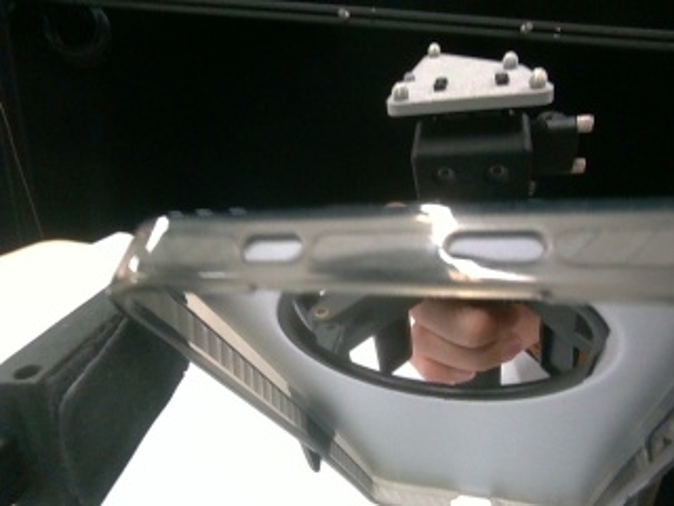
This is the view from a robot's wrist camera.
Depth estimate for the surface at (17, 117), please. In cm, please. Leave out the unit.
123.2
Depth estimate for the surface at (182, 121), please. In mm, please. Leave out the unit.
1306
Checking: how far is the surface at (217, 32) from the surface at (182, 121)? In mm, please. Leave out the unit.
262
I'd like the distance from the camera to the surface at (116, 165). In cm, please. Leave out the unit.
139.8
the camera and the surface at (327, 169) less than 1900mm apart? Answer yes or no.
yes
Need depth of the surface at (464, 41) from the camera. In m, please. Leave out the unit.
1.025
